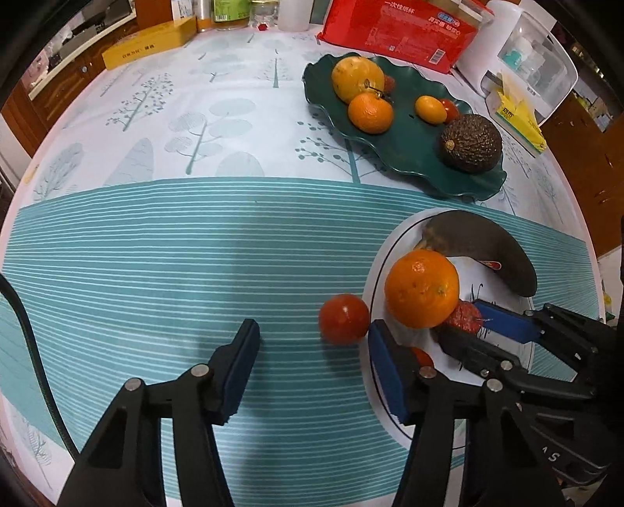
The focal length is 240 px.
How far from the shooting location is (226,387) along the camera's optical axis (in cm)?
7.0

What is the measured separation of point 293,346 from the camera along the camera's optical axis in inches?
5.07

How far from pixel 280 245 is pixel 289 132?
105 millimetres

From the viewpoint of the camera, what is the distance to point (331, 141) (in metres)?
0.183

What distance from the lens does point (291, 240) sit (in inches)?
5.86

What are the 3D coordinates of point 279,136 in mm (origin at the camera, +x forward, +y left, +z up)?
(177, 26, 105)

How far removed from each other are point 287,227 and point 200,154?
97mm

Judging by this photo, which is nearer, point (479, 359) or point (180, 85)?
point (479, 359)

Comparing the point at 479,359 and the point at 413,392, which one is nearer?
the point at 413,392

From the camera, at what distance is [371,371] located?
130 mm

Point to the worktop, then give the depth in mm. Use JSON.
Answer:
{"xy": [156, 254], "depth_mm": 132}

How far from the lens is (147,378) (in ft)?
0.352

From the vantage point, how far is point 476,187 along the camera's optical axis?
17.8 cm

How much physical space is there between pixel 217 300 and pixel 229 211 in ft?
0.191

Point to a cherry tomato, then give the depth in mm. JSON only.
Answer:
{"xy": [343, 319], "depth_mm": 111}

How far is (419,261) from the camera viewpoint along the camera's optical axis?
0.119 m

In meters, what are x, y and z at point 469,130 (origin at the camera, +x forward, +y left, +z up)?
(0.153, -0.141, 0.118)

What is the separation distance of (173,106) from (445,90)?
347mm

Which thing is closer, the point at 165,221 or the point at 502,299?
the point at 165,221
